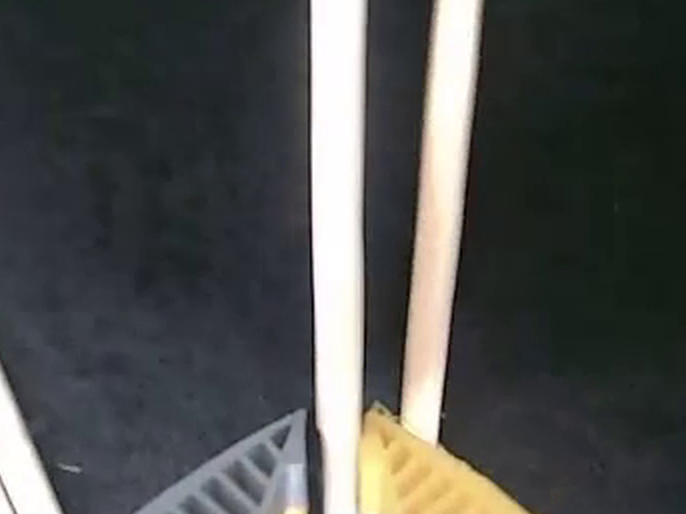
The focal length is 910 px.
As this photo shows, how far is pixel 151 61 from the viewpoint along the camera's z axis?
121mm

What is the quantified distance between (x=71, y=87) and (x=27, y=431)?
55mm

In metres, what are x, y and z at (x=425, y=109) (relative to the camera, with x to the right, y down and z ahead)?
(0.011, -0.020, 0.121)

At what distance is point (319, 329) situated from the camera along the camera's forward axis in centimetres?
12.9

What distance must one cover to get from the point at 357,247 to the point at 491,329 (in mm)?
25

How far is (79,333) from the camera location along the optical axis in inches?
5.36

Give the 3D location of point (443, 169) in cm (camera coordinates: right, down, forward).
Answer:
(1.3, -1.2, 12.3)

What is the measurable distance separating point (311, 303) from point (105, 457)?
0.141 feet

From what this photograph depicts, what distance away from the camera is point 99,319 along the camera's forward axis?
135mm

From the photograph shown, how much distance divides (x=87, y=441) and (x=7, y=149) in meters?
0.047

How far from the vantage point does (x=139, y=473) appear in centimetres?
14.5

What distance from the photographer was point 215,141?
12.4 centimetres

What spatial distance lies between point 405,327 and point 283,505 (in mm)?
34

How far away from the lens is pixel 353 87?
11.7cm

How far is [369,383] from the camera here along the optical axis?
0.137 meters

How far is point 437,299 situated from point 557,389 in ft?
0.079

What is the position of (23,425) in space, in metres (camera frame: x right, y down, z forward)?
(-0.050, 0.026, 0.142)

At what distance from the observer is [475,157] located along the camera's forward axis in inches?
4.84
